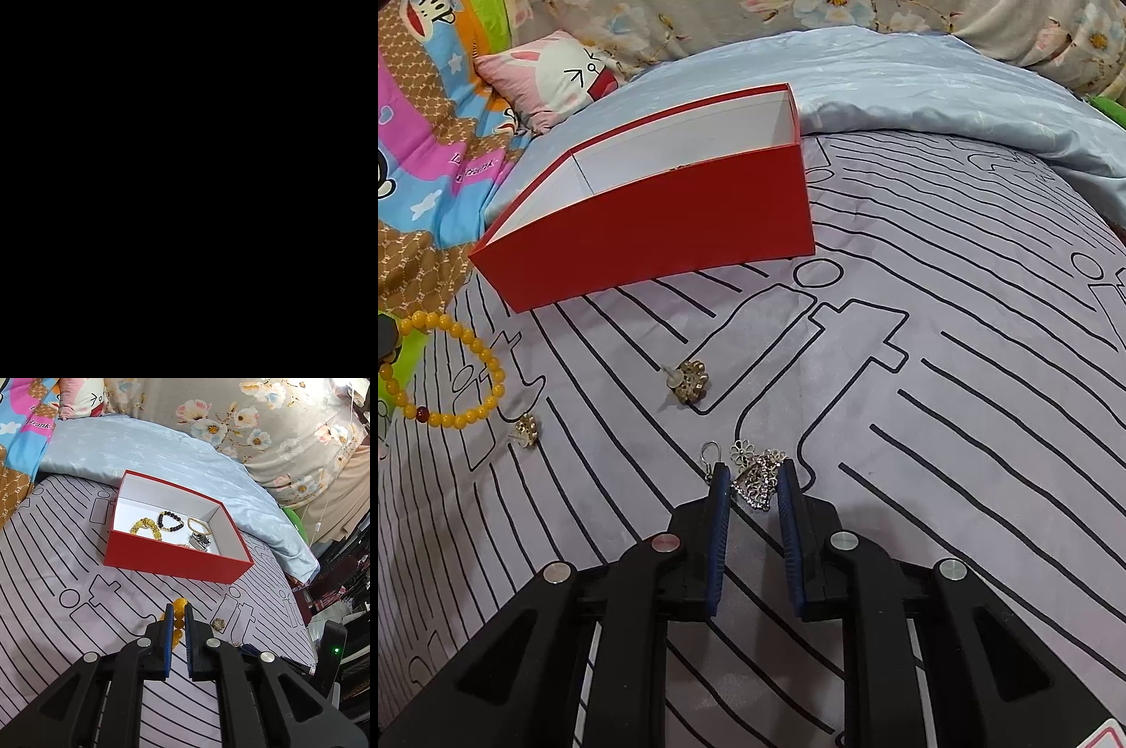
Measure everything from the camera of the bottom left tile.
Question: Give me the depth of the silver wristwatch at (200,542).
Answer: That's 0.342 m.

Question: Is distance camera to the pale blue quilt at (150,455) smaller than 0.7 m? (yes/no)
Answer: yes

